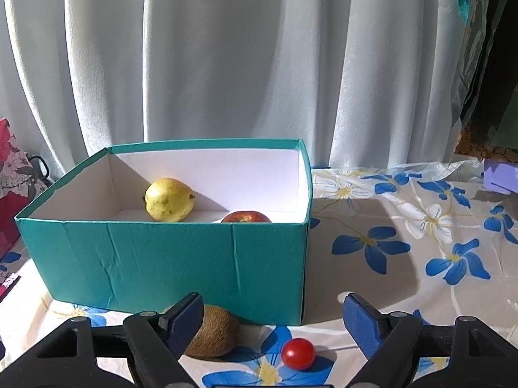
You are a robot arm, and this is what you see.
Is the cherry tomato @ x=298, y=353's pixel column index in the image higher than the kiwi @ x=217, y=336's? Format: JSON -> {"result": "yes"}
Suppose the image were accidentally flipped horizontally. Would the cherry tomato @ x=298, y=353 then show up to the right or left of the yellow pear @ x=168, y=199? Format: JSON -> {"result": "left"}
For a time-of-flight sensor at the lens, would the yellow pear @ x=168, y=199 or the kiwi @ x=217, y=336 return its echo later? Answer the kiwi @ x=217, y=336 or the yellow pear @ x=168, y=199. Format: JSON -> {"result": "the yellow pear"}
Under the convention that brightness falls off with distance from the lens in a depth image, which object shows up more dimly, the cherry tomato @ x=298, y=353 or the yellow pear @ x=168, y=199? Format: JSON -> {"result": "the yellow pear"}
